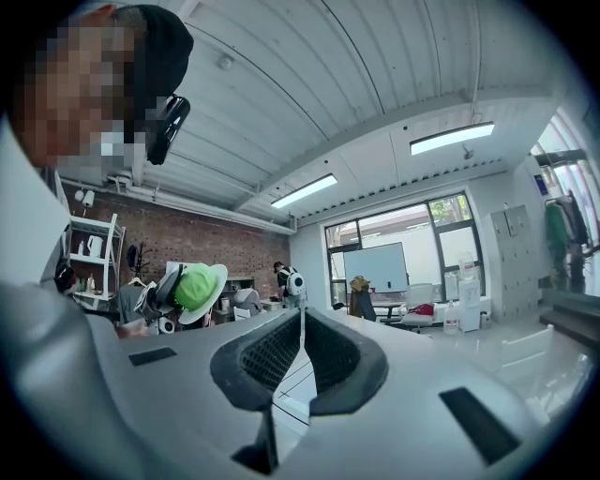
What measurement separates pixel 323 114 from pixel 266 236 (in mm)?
2921

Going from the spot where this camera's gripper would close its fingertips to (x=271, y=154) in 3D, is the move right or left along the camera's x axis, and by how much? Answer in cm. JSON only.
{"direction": "left", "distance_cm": 40.0}

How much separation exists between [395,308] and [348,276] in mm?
1104

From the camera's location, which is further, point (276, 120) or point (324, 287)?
point (324, 287)

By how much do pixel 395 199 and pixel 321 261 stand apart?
2217 mm

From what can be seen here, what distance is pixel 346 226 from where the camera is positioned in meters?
3.497

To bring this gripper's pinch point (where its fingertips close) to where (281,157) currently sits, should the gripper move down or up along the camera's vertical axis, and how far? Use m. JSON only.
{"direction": "up", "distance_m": 1.140}

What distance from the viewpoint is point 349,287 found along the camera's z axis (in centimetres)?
263.1

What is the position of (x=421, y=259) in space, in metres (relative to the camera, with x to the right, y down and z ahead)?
(2.397, 0.432, 2.355)

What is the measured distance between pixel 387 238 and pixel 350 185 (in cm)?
147.1

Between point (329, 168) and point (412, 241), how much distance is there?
2.257m

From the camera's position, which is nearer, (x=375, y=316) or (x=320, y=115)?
(x=320, y=115)

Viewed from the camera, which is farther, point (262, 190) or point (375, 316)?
point (262, 190)

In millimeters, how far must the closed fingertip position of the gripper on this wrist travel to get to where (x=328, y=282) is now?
3559

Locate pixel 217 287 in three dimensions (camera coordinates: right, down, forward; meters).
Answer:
(-0.162, 0.095, 0.240)

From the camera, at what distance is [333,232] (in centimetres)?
369.0

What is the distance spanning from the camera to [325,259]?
354.3 centimetres

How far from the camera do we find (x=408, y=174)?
2.083 meters

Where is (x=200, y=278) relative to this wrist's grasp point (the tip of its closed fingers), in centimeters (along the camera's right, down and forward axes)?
(-17.6, 2.1, 11.0)

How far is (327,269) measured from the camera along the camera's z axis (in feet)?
11.500

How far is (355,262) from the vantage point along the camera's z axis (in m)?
2.645

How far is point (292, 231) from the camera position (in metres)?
3.785

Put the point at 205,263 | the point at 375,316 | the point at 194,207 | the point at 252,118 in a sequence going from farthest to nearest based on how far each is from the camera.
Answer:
1. the point at 205,263
2. the point at 194,207
3. the point at 375,316
4. the point at 252,118

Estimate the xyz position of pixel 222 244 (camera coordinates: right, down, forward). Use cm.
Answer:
(-158.8, 12.7, 260.7)

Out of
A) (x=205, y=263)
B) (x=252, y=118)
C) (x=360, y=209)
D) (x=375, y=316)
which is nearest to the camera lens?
(x=252, y=118)

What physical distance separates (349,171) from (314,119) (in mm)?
1061

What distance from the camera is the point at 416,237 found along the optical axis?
248.5 cm
